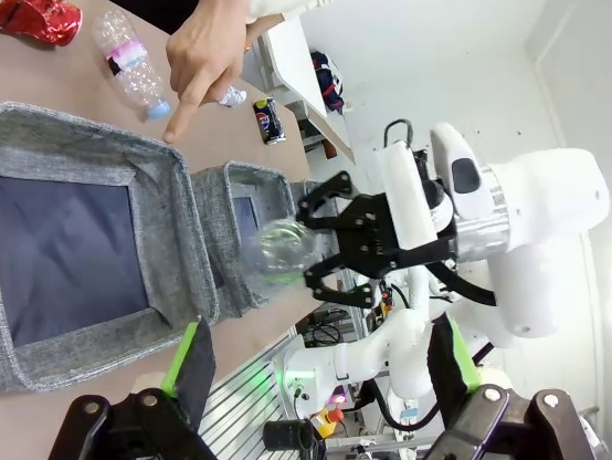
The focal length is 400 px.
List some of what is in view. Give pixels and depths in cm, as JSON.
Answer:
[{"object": "crushed red can", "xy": [31, 13], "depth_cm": 30.4}]

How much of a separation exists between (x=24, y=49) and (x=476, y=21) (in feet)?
10.672

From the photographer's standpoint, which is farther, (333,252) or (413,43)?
(413,43)

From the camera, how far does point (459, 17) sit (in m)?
2.631

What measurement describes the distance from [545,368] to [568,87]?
2.637 meters

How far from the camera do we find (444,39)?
2.975 m

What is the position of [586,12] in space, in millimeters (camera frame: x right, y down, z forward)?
(1828, -1396, 1860)

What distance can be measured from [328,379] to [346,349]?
9.4 cm

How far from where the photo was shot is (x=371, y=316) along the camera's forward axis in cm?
212.4

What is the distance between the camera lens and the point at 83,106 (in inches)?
16.66

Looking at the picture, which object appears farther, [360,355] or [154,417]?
[360,355]

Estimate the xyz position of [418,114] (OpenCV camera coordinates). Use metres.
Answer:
(1.059, -1.083, 3.571)

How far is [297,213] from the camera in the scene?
394mm

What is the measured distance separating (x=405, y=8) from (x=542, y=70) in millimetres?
1527

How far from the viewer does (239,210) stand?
2.448ft

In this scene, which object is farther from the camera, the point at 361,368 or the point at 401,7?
the point at 401,7

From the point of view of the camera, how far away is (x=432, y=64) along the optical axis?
3451 millimetres

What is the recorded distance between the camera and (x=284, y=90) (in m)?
1.418
